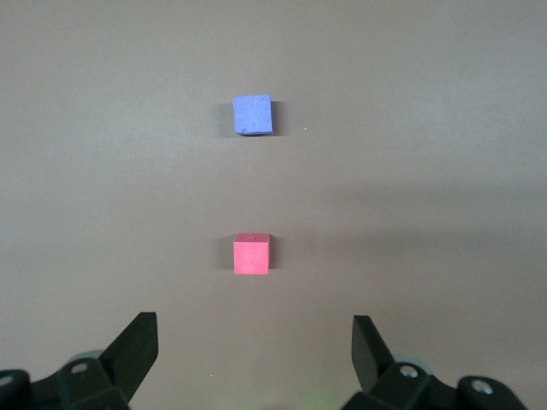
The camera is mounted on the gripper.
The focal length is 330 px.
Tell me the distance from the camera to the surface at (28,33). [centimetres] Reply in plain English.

I'd estimate 57.8 centimeters.

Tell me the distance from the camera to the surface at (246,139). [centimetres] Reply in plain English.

I'd estimate 60.4 centimeters.

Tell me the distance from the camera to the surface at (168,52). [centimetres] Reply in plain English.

I'd estimate 58.1 centimeters.

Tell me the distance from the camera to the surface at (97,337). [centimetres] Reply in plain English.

I'd estimate 67.5 centimeters.

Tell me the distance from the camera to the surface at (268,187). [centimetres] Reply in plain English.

I'd estimate 61.8 centimeters.

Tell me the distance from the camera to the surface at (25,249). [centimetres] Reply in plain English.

I'd estimate 64.4 centimeters.

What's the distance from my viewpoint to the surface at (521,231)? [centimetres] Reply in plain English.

62.4 centimeters or so.

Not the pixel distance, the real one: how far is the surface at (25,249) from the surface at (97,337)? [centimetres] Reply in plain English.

22.6 centimeters or so.

